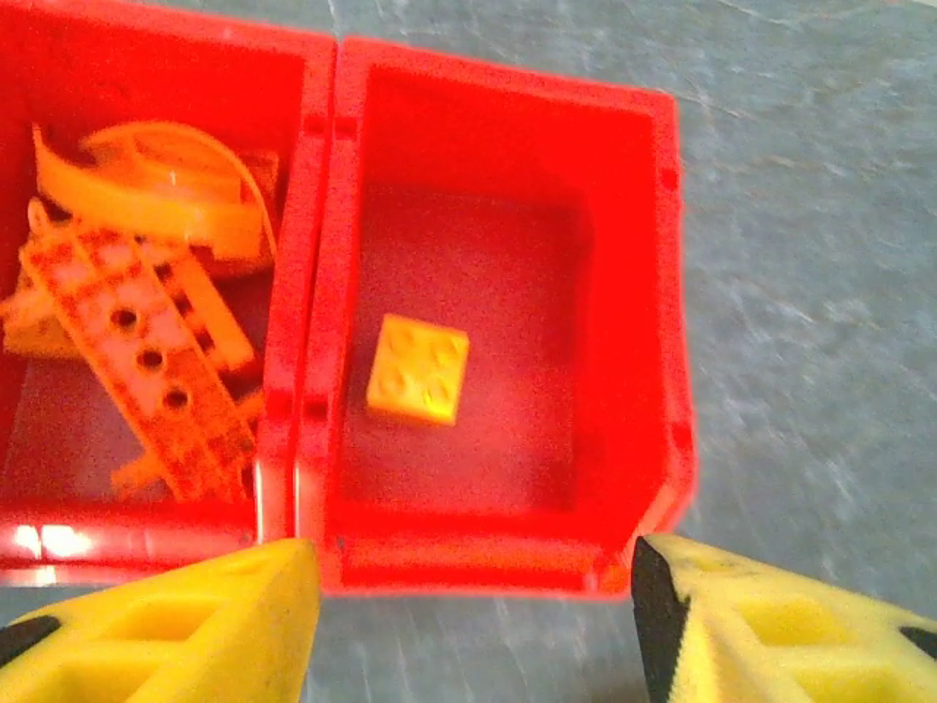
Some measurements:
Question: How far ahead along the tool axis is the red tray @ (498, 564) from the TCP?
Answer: Around 0.08 meters

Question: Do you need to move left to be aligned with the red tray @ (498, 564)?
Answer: Nope

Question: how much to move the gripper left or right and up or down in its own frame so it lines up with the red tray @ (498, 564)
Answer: 0.01 meters right, 0.08 meters down

